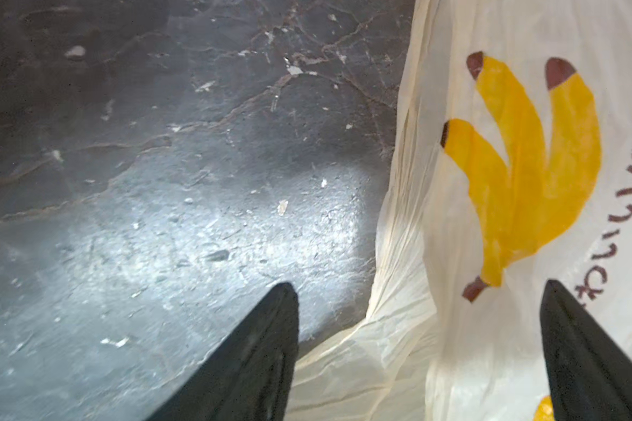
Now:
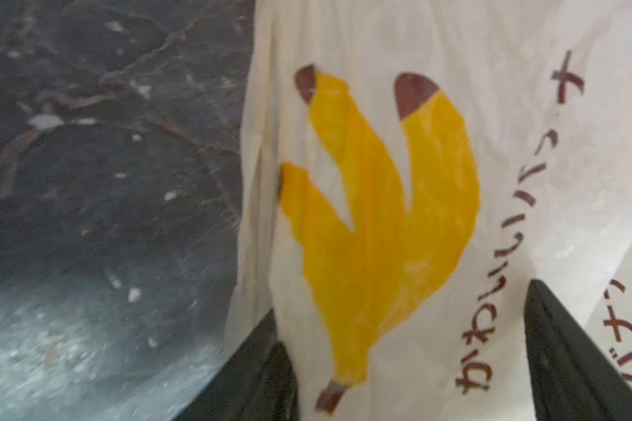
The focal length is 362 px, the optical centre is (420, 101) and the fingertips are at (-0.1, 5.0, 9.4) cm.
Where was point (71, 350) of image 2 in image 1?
[290, 206]
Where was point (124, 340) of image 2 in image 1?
[317, 208]
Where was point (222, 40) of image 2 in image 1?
[388, 30]
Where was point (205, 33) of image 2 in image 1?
[379, 25]
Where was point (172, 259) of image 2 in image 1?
[346, 167]
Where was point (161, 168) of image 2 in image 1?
[346, 108]
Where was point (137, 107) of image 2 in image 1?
[338, 68]
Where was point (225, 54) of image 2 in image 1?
[389, 39]
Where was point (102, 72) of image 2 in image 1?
[323, 44]
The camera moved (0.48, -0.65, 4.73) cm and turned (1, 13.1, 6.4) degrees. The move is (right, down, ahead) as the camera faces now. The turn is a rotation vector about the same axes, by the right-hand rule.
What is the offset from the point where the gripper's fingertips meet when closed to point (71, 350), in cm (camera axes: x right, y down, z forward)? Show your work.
In image 1: (290, 206)
Lens distortion: small
Without the rotation = (290, 206) rotated by (-1, -13.1, -6.4) degrees = (201, 246)
Parallax in x = 201 - 71 = 130 px
Pixels from centre = 201 - 420 = -219 px
Depth = (focal length * move right - pixels from centre * move ahead) / parallax = (362 * 0.48 - (-219) * 4.73) / 130 = (173.76 - (-1035.87)) / 130 = 1209.63 / 130 = 9.3 cm
Right of the camera ≈ -9.0 cm
Down from the camera ≈ 6.0 cm
From the fingertips = (right, down, depth) - fingertips = (-9.0, 6.0, 9.3) - (-0.1, 5.0, 9.4) = (-8.9, 1.0, -0.1) cm
Would closing now pinch that exact spot? no
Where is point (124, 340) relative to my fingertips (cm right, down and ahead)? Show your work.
In image 1: (317, 208)
Lens distortion: small
Without the rotation = (317, 208) rotated by (-1, -13.1, -6.4) degrees = (234, 242)
Parallax in x = 234 - 124 = 110 px
Pixels from centre = 234 - 420 = -186 px
Depth = (focal length * move right - pixels from centre * move ahead) / parallax = (362 * 0.48 - (-186) * 4.73) / 110 = (173.76 - (-879.78)) / 110 = 1053.54 / 110 = 9.6 cm
Right of the camera ≈ -7.8 cm
Down from the camera ≈ 5.9 cm
From the fingertips = (right, down, depth) - fingertips = (-7.8, 5.9, 9.6) - (-0.1, 5.0, 9.4) = (-7.7, 0.9, 0.2) cm
Would closing now pinch that exact spot? no
